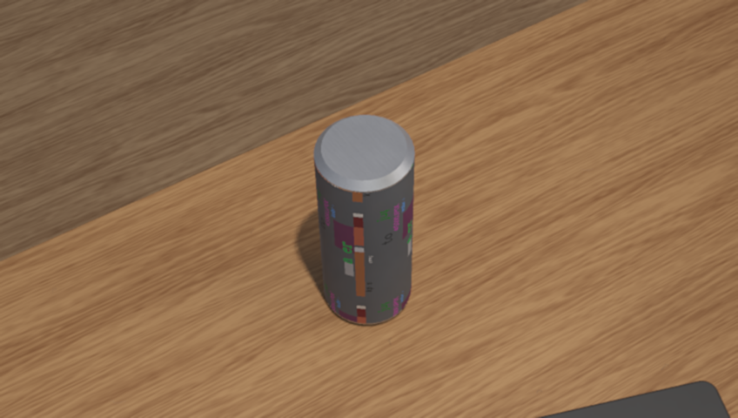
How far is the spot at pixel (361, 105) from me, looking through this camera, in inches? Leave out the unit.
32.8
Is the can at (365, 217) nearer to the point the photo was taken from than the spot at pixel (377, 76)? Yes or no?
Yes.
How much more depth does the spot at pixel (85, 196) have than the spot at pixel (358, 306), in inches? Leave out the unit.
39.3
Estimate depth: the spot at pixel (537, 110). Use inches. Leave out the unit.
32.6
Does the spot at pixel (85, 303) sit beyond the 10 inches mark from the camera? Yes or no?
Yes.
